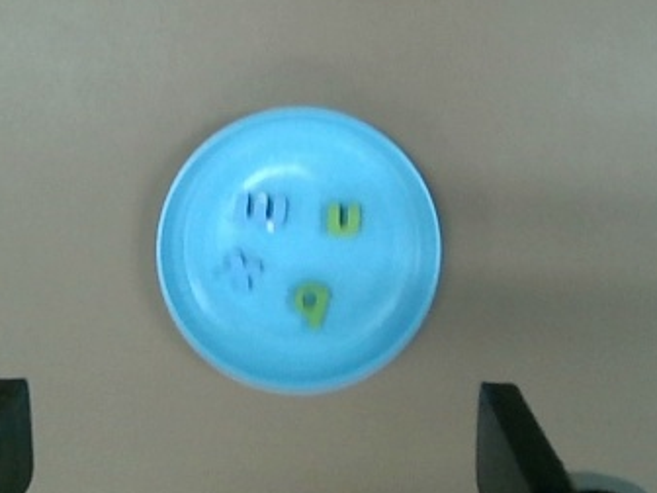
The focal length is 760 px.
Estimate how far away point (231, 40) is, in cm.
55.1
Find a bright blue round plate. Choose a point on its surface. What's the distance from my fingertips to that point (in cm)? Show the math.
Where the fingertips would meet: at (253, 426), depth ≈ 16.4 cm
Bright blue round plate: at (298, 237), depth ≈ 55.3 cm
Forward = object depth − fingertip depth = 55.3 − 16.4 = 38.9 cm
Right of the fingertips ≈ 0.8 cm
Down from the fingertips ≈ 0.9 cm
Straight-line distance = √(forward² + right² + down²) = √(38.9² + 0.8² + 0.9²) = 38.9 cm
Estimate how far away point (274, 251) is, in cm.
55.2
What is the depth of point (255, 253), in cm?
55.2
